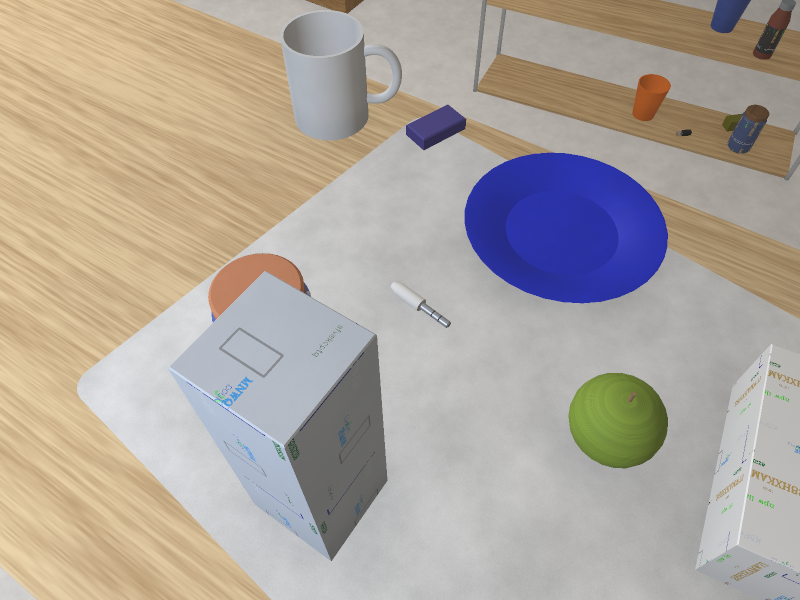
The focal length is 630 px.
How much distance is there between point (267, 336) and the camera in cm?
28.7

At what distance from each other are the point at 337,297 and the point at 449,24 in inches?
70.95

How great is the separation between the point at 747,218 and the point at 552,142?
1.748 ft

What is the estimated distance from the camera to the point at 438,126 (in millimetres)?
647

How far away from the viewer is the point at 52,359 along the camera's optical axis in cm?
51.1

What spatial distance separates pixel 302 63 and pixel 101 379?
0.333m

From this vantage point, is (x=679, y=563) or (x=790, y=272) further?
(x=790, y=272)

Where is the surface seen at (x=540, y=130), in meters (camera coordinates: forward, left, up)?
(1.776, -0.397, 0.479)

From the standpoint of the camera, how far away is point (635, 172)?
1.676 meters

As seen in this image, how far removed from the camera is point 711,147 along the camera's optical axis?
5.639 ft

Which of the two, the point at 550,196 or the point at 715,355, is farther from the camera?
the point at 550,196

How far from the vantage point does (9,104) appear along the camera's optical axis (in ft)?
2.294

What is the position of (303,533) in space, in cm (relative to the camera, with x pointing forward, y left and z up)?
(40.1, 6.2, -14.9)

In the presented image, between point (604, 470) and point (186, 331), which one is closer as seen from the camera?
point (604, 470)

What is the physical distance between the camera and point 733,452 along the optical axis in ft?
1.405

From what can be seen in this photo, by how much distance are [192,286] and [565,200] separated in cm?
35.4

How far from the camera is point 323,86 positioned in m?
0.606
